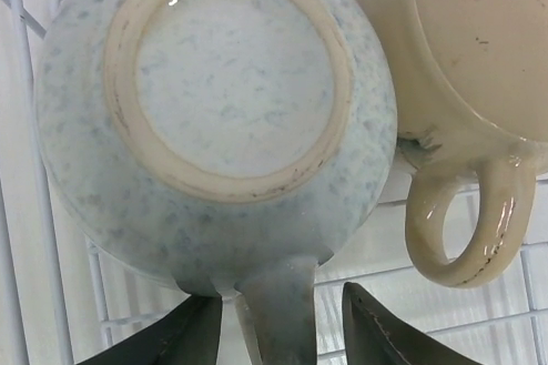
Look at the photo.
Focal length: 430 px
Taking error as where the robot ended minus where it should be, in image x increasing rightward: if it should be at the tan mug at (507, 61) but ended at the white speckled mug at (216, 105), is the error negative or positive? Answer: Negative
From the camera's view, which way should the gripper move to reach the tan mug at (507, 61): right or left? Answer: Right
